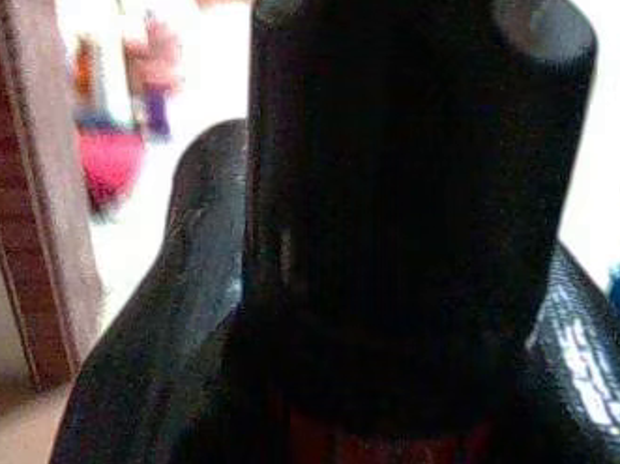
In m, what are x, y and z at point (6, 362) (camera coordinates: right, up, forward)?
(-0.384, -0.163, 0.981)

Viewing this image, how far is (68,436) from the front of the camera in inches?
2.33

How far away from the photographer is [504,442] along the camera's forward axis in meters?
0.063

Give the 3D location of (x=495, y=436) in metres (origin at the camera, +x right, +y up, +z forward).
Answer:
(0.015, -0.017, 0.064)

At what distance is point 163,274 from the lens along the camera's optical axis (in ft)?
0.226

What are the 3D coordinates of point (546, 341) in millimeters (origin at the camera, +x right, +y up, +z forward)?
(19, -9, 63)

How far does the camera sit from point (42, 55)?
768 millimetres

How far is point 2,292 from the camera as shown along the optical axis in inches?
35.17

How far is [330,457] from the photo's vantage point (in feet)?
0.215

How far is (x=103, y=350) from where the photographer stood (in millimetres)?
64

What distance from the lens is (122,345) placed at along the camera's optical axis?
63 millimetres

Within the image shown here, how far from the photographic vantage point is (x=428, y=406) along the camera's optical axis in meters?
0.061
